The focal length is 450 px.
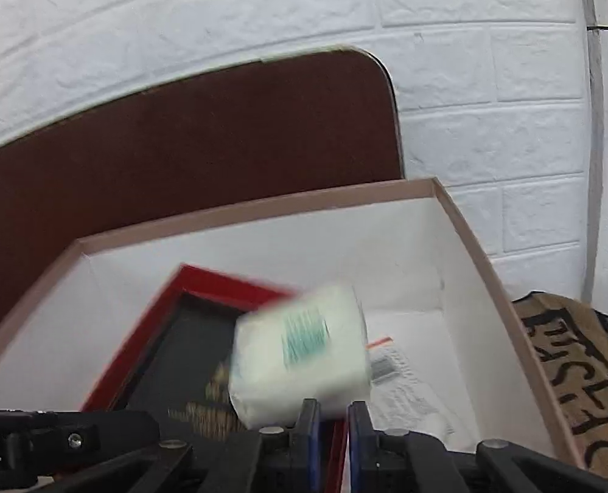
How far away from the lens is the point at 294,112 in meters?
0.321

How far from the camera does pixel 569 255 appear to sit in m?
0.404

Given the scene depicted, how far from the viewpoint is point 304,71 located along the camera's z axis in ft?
1.014

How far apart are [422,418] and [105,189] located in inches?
11.56

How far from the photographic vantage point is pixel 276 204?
32.9 cm

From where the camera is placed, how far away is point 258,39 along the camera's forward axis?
13.51 inches

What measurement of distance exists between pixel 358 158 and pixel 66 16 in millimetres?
292

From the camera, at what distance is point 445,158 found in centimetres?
37.7

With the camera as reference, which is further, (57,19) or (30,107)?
(30,107)

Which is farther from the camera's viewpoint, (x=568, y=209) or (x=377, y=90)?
(x=568, y=209)

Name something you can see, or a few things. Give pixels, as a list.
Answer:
- box [470, 265]

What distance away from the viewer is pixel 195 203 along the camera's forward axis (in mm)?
350

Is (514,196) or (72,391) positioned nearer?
(72,391)

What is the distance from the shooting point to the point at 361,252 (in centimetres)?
33.9

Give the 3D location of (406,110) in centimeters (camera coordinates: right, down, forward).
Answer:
(8.4, -11.6, 36.3)

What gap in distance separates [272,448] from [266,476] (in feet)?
0.034

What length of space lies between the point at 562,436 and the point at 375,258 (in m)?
0.237

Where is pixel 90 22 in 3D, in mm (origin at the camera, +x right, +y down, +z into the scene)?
(-188, -202, 332)
